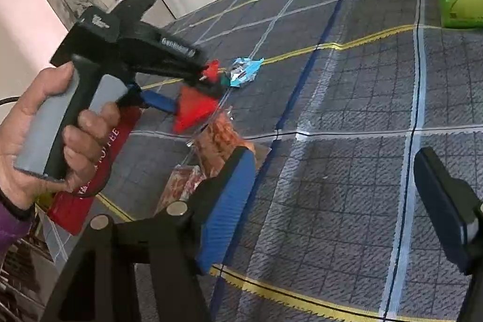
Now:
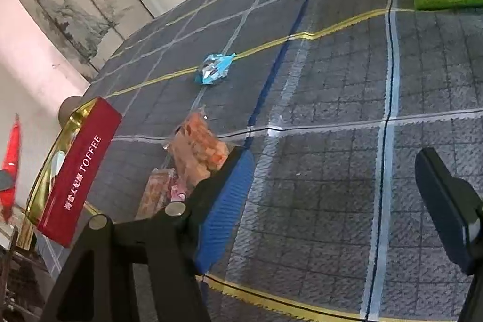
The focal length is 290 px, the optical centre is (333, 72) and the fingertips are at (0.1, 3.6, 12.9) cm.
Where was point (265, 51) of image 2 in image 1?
[294, 58]
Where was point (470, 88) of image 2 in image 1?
out of view
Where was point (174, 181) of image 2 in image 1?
[198, 178]
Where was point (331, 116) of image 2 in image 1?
[359, 124]
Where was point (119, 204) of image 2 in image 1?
[136, 197]
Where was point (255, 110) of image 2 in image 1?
[284, 115]
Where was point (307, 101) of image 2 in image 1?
[335, 109]
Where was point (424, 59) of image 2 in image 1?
[449, 75]
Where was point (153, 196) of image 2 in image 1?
[175, 192]
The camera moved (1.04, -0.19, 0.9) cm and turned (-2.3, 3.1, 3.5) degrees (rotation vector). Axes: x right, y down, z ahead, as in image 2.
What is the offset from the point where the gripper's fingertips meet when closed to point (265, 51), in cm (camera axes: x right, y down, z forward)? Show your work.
Same point in image 1: (294, 58)
Lens distortion: small
Corrected for the turn = (294, 58) rotated by (2.3, -3.1, -3.5) degrees = (277, 49)
Shift in x = 277 − 265 = 12 px
Pixels from centre = 277 − 333 = -56 px
Depth = (focal length × move right − pixels from centre × move ahead) / shift = (290 × 1.04 − (-56) × 0.9) / 12 = (301.6 − (-50.4)) / 12 = 352 / 12 = 29.3 cm
Right of the camera = (x − centre x) × depth / focal length = (265 − 333) × 29.3 / 290 = -6.9 cm
Down from the camera = (y − centre y) × depth / focal length = (51 − 72) × 29.3 / 290 = -2.1 cm
From the fingertips = (right, down, depth) − fingertips = (-6.9, -2.1, 29.3) − (0.1, 3.6, 12.9) = (-7.0, -5.7, 16.4) cm
Between the fingers? no
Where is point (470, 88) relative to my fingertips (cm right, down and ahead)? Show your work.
Same point in image 1: out of view, so can't triangulate
Estimated depth ≈ 15.5 cm
Right of the camera ≈ 8.0 cm
Down from the camera ≈ 0.9 cm
From the fingertips = (right, down, depth) − fingertips = (8.0, 0.9, 15.5) − (0.1, 3.6, 12.9) = (7.9, -2.7, 2.6) cm
Between the fingers? no
